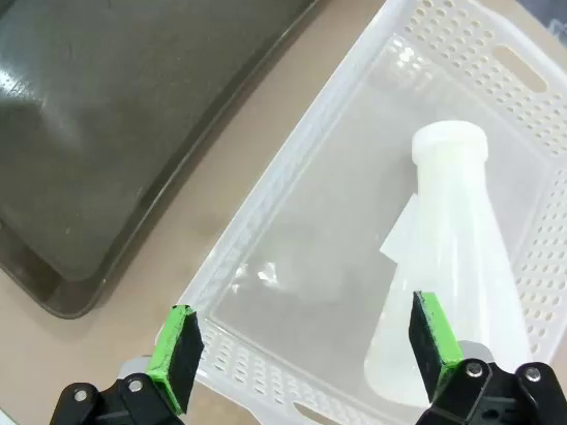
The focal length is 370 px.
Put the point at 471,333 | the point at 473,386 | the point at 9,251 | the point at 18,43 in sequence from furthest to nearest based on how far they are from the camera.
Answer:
1. the point at 18,43
2. the point at 9,251
3. the point at 471,333
4. the point at 473,386

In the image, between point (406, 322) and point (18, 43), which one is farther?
point (18, 43)

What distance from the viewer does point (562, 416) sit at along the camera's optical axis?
63mm

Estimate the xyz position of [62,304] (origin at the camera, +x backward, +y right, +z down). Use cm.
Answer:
(-21.3, -14.6, 5.9)

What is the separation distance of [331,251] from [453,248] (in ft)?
0.276

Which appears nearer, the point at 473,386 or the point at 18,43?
the point at 473,386

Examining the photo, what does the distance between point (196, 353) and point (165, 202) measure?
14.1cm

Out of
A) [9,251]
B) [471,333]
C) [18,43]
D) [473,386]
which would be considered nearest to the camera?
[473,386]

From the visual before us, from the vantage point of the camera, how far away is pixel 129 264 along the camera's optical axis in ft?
0.792

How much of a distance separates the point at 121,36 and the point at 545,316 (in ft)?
1.238

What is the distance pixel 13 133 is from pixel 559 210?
44.2 centimetres

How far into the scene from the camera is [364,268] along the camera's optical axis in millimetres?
254

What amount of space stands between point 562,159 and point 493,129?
0.076 m

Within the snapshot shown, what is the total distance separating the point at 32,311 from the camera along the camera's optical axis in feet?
0.758

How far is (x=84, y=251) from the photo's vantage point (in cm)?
23.6

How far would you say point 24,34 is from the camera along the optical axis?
24.6 cm

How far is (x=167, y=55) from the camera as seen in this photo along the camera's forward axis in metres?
0.256

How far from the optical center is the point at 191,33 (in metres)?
0.260

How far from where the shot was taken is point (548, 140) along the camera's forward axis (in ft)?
0.871

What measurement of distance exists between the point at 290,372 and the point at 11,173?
0.255 metres

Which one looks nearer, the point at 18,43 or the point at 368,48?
the point at 368,48

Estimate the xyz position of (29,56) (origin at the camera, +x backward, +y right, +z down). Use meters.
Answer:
(-0.244, -0.214, -0.132)

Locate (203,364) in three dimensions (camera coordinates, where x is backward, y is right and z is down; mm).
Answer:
(-174, -40, 75)
